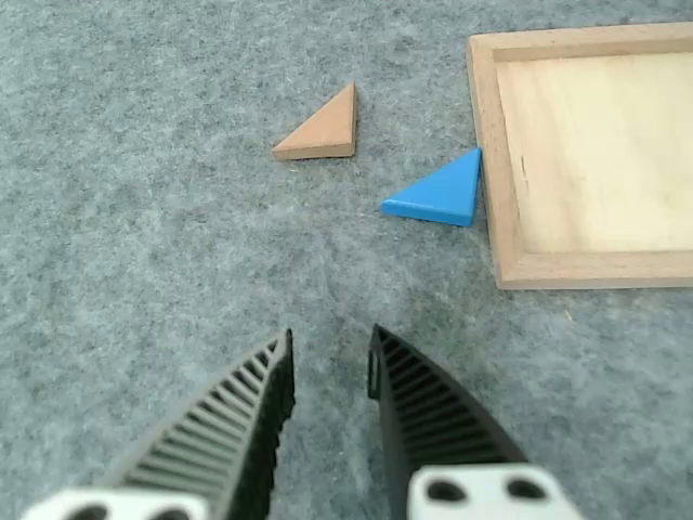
The spot at pixel (x=355, y=121) is how far from the camera? A rough figure will do. Spell it out.
eight inches

Where along the depth axis is the tan triangle at (x=326, y=132), counting from the camera? A rough figure will do. Spell it out.
eight inches

Say the depth of the blue triangle at (x=443, y=194). A rough figure will do. Spell it out.
seven inches

depth from camera for the spot at pixel (x=323, y=26)
A rough figure will do. Spell it out.
ten inches

How much farther into the scene does the spot at pixel (x=135, y=165) lie than the spot at pixel (x=200, y=384)? A rough figure will do. Spell it out.
two inches

Judging from the image, how far is the tan triangle at (x=326, y=132) from the blue triangle at (x=443, y=194)? A rough figure will do. Spell it out.
two inches

